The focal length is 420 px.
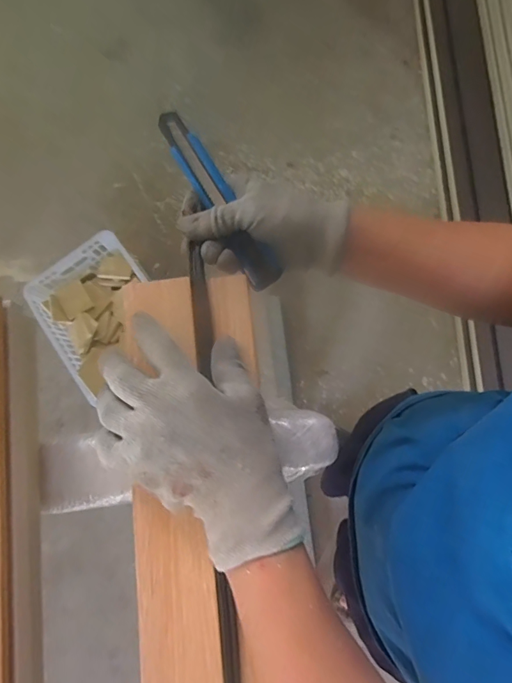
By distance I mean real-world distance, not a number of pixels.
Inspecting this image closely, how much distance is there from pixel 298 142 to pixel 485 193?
0.634 metres

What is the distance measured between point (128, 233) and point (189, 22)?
2.800 feet

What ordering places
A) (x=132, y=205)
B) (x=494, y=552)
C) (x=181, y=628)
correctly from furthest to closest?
(x=132, y=205) > (x=181, y=628) > (x=494, y=552)

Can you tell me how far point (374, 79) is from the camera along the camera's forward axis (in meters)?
1.468

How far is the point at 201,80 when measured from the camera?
145.4 centimetres

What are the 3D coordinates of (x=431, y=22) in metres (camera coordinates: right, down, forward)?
(0.560, -1.016, 1.325)

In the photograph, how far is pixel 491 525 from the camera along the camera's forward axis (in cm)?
22.4

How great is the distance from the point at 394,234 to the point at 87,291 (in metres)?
1.079

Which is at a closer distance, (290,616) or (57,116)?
(290,616)

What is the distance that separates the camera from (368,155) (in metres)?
1.409

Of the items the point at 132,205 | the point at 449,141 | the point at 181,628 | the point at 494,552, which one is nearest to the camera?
the point at 494,552

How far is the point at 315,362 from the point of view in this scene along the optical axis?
132.4 centimetres

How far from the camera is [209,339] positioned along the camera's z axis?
32.8cm

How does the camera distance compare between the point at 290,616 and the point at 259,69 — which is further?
the point at 259,69

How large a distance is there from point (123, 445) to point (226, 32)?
174.6 cm

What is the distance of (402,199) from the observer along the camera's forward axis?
1401mm

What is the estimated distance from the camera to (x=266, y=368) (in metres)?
1.278

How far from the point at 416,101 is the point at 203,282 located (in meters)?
1.469

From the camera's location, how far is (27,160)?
1.462 meters

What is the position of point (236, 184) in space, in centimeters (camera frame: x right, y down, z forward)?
(-6.4, -52.5, 139.6)

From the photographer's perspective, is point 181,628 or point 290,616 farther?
point 181,628

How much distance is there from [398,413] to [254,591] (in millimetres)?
314

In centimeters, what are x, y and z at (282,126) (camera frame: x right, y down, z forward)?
(9.1, -74.4, 144.1)
